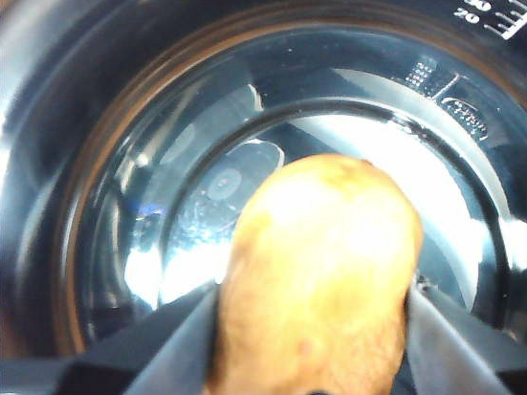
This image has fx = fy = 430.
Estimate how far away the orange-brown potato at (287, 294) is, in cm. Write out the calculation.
True size ≈ 4.8 cm
Edge pixels: (222, 283), (405, 314)
Size in the image = √((405 - 222)² + (314 - 283)²) = 186 px
Depth = focal length · true size / size in the image = 430 · 4.8 / 186 = 11.1 cm
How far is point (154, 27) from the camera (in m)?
0.123
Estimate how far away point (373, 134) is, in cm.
17.6
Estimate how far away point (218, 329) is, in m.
0.108
